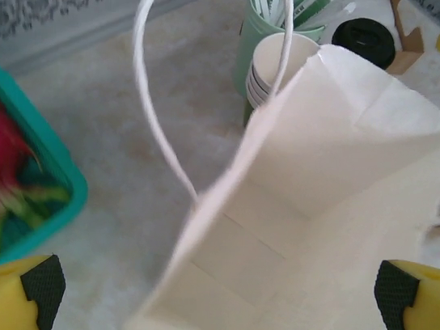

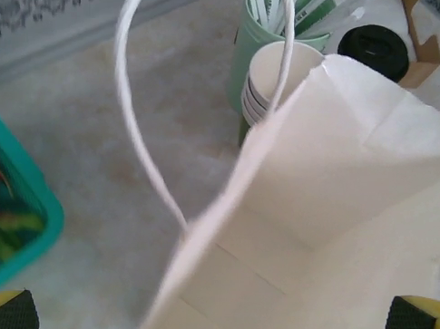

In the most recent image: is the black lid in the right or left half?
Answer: Right
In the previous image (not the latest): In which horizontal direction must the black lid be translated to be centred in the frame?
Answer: Left
